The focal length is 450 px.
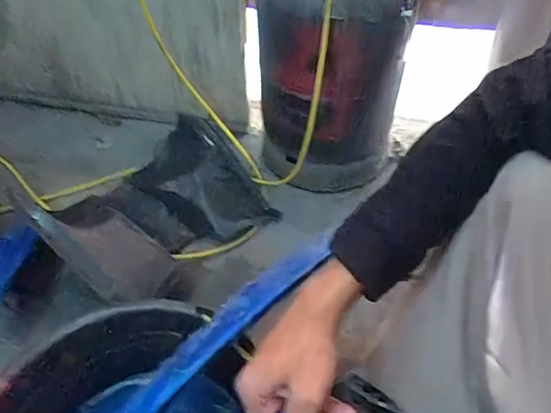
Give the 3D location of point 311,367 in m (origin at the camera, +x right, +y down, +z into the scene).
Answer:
(0.028, 0.126, 0.353)

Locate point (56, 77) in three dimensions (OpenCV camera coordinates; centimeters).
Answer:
(-60.3, -35.6, 123.6)

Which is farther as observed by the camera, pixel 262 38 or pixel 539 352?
pixel 262 38

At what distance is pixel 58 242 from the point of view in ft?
2.364

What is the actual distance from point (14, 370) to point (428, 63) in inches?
39.15

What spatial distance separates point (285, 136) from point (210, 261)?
0.999ft

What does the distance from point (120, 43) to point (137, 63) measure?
0.196 ft

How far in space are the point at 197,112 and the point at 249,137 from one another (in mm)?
173

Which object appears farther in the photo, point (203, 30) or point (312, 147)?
point (203, 30)

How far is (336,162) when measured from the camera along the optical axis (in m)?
0.960

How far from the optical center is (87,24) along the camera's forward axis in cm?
112.1

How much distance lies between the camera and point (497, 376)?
335mm

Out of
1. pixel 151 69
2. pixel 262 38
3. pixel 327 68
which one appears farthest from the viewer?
pixel 151 69

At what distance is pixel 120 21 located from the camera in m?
1.086

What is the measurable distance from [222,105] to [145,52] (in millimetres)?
229

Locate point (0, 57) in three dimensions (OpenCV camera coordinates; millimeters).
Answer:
(-755, -408, 1230)

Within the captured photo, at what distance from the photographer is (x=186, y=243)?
889 mm

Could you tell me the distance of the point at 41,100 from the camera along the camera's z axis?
1.273m

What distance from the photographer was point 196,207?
2.973ft

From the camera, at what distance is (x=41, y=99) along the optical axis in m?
1.272

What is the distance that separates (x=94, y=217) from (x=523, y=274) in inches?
28.60

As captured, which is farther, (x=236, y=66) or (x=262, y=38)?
(x=236, y=66)

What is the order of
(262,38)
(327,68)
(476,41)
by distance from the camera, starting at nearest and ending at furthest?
(327,68), (262,38), (476,41)
